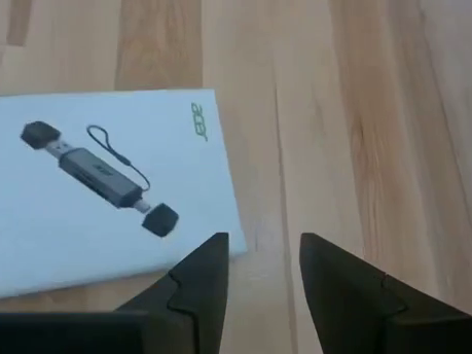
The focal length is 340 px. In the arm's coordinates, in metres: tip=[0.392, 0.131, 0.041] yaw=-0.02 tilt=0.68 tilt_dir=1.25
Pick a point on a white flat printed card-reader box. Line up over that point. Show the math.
White flat printed card-reader box: pixel (79, 196)
Going straight down, the gripper lands at: (234, 254)
Error right in the picture: about -0.067 m
Error up in the picture: about 0.023 m
Picture right, in the arm's axes = (cos(yaw), sin(yaw)) = (cos(-0.02), sin(-0.02)) = (1.000, -0.020)
Picture up, in the arm's axes = (-sin(yaw), cos(yaw)) = (0.020, 1.000)
Move = error right * picture right + error up * picture up = -0.067 * (1.000, -0.020) + 0.023 * (0.020, 1.000) = (-0.067, 0.024) m
New position = tip + move = (0.392, 0.131) + (-0.067, 0.024) = (0.325, 0.155) m
Length of the move = sqrt((-0.067)^2 + 0.024^2) = 0.071 m
Already lined up (within 0.02 m)? 0.071 >= 0.02, so no
